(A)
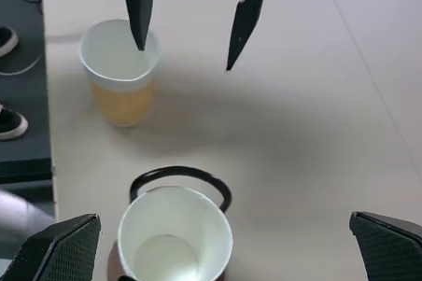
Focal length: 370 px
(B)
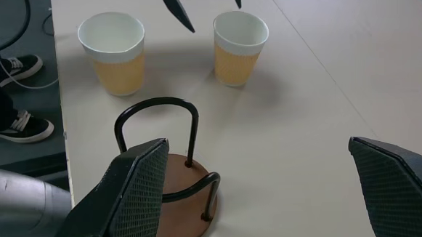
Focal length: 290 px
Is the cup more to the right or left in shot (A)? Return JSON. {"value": "left"}
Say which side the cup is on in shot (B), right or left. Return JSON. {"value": "left"}
